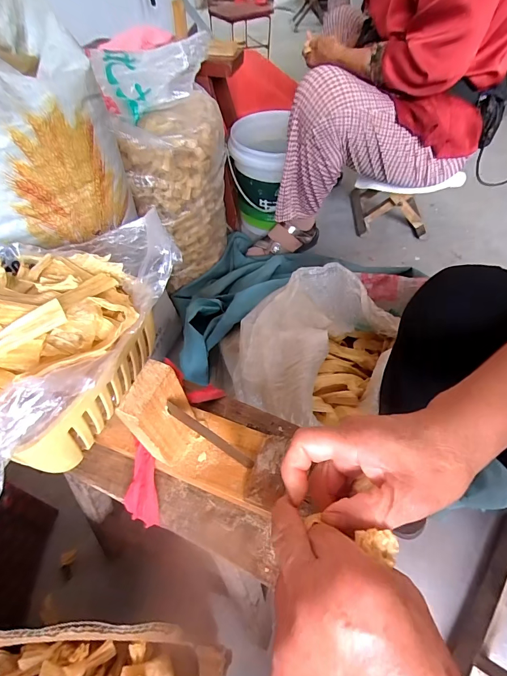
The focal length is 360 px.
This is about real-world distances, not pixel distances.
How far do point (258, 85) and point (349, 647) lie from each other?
1518mm

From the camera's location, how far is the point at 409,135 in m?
0.738

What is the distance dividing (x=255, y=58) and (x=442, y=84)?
2.668ft

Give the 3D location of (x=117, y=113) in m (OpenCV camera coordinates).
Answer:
(-0.247, -0.408, 0.645)

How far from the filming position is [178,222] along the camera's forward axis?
763 mm

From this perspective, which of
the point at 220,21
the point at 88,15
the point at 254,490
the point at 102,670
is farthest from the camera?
the point at 220,21

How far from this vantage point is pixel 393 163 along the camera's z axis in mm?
793

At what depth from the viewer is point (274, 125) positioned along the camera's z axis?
103.4cm

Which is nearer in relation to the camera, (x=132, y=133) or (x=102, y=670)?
(x=102, y=670)

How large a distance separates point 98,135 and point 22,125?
9.3cm

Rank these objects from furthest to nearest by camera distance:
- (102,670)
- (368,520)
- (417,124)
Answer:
(417,124) > (102,670) > (368,520)

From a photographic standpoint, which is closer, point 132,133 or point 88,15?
point 132,133

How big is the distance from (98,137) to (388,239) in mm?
871

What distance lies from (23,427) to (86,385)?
46 millimetres

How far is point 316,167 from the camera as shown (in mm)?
752

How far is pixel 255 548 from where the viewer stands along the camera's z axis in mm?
294

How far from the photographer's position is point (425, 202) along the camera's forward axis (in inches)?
45.19

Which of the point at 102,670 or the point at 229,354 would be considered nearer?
the point at 102,670

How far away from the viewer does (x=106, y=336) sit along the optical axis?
11.82 inches

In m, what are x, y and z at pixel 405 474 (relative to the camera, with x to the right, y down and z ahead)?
(0.090, 0.080, 0.217)

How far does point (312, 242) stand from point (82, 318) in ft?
2.695

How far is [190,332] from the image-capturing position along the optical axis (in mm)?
690

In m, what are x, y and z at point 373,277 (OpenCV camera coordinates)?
(0.206, -0.106, 0.623)
